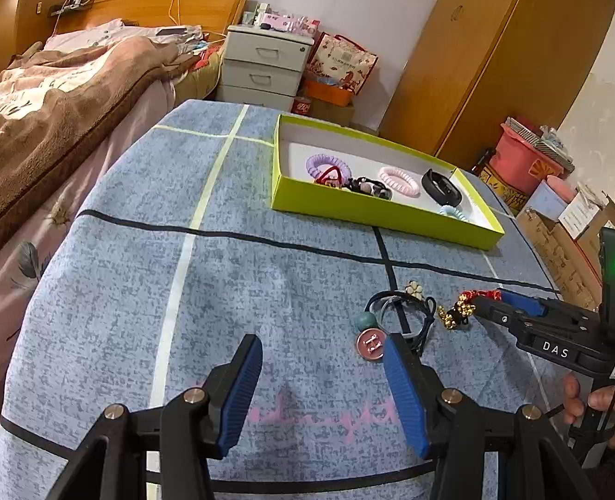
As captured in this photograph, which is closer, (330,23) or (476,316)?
(476,316)

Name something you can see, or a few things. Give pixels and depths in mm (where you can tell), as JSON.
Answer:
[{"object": "pink button", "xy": [370, 343], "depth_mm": 165}, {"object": "hair ties", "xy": [400, 314]}, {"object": "red bracelet", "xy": [479, 295]}]

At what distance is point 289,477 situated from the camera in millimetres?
103

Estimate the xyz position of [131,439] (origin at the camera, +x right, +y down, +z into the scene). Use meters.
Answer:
(-0.051, 0.052, 0.055)

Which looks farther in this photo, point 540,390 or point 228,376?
point 540,390

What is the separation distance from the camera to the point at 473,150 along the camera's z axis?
1.022 meters

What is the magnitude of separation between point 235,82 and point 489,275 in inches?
51.78

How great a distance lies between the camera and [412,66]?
1348mm

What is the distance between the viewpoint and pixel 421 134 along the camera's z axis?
3.926 ft

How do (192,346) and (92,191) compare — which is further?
(92,191)

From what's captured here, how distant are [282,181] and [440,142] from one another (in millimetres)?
1081

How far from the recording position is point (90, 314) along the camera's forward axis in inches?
5.01

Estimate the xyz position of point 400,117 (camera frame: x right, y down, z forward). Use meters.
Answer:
(0.520, -0.763, 1.447)

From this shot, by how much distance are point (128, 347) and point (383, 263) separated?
0.636ft

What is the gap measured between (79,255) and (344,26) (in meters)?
1.793

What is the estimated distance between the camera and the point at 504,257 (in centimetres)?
30.9

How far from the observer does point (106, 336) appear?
12.4 centimetres

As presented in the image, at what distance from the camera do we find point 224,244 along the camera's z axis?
194 millimetres
